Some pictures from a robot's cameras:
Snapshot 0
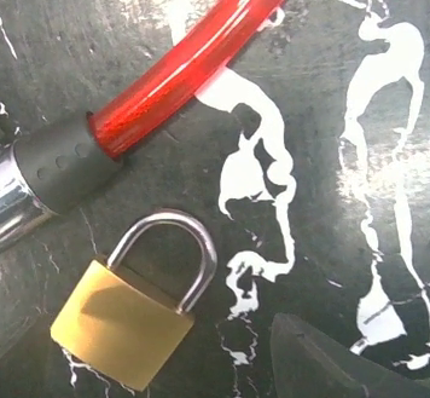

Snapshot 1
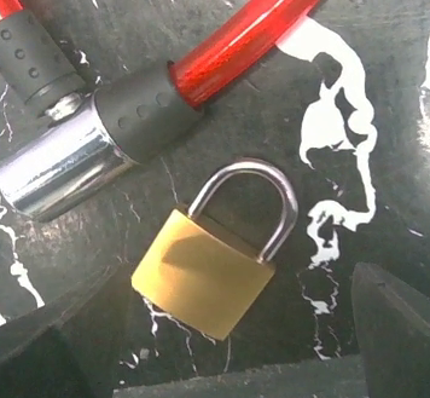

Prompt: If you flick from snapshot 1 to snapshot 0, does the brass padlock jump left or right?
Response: Left

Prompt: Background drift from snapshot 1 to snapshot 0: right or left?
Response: Left

